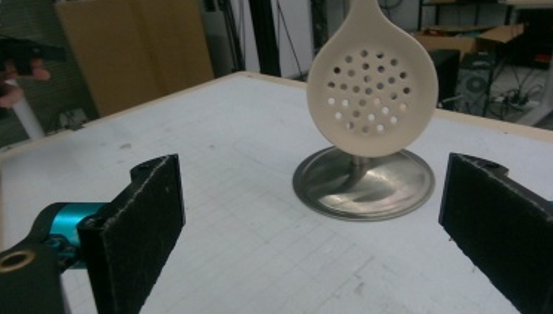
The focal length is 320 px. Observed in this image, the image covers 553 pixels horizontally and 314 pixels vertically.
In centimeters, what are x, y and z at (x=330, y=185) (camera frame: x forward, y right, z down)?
(33.6, 5.6, 2.9)

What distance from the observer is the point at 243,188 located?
0.363 metres

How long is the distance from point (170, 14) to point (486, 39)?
1.996 metres

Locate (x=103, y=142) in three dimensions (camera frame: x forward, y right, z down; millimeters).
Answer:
(551, -296, -25)

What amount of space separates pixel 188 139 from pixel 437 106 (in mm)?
1452

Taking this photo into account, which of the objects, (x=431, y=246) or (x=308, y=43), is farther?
(x=308, y=43)

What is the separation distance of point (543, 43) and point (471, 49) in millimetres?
542

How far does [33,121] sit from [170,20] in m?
1.075

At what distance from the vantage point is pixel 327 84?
0.259 meters

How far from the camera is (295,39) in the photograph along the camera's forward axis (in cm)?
250.3

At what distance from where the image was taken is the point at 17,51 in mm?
456

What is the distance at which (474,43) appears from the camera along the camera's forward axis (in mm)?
2097

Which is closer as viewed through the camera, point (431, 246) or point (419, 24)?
point (431, 246)

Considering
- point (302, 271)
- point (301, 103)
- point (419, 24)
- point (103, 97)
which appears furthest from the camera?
point (419, 24)

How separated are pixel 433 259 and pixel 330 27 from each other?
3008 millimetres

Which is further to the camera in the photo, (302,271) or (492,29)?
(492,29)

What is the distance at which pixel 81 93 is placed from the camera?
7.847 feet

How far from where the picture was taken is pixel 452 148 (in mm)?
372

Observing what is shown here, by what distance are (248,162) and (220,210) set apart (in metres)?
0.095

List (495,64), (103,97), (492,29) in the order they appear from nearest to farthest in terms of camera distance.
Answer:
(103,97)
(495,64)
(492,29)

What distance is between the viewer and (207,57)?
6.864 ft

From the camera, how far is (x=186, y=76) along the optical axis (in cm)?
205.9

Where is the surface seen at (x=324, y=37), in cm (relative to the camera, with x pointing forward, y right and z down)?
(298.2, 44.7, -109.7)
